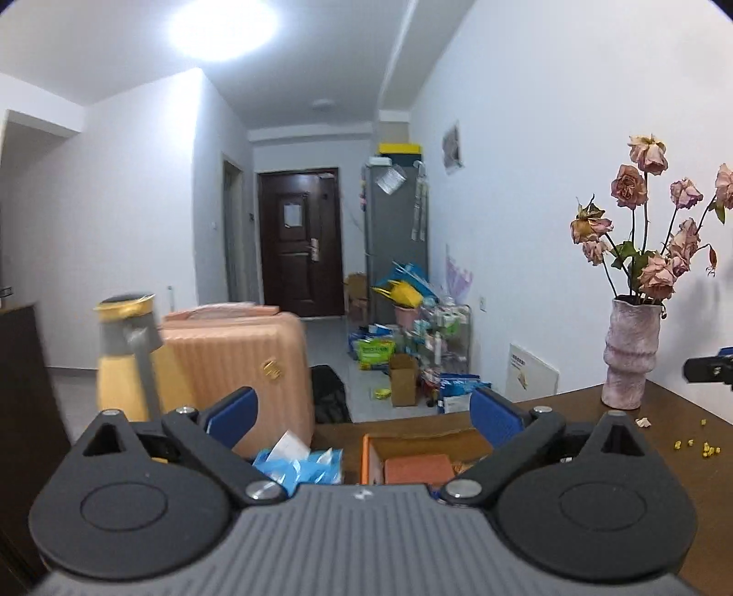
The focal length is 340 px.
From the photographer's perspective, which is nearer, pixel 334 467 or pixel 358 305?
pixel 334 467

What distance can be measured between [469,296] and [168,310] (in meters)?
2.300

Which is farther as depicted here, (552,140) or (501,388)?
(501,388)

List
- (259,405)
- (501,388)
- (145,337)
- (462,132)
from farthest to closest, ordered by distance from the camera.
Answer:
1. (462,132)
2. (501,388)
3. (259,405)
4. (145,337)

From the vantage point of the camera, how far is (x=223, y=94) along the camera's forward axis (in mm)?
2753

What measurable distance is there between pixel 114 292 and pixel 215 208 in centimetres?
122.4

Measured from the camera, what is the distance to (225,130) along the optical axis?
10.015ft

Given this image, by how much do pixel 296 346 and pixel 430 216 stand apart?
261.1 centimetres

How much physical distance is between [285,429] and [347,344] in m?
3.086

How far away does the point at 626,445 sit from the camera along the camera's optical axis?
6.9cm

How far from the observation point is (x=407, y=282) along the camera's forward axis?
2754 millimetres

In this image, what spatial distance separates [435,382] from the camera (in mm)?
2098

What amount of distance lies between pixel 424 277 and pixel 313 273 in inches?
87.30

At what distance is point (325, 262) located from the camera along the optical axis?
4672 mm

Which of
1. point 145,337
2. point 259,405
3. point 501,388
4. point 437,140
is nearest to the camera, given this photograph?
point 145,337

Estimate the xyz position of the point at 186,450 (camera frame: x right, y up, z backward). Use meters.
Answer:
(-0.044, -0.036, -0.071)

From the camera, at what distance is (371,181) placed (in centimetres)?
290.4

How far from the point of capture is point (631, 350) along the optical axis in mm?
537

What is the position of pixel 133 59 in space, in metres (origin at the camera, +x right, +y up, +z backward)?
(-1.814, 1.924, -1.661)

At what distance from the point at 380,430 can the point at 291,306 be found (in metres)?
4.251

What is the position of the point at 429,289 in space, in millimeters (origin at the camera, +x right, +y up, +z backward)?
(466, 116, -2471)

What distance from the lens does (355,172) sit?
445.7 centimetres

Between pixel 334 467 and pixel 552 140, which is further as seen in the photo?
pixel 552 140
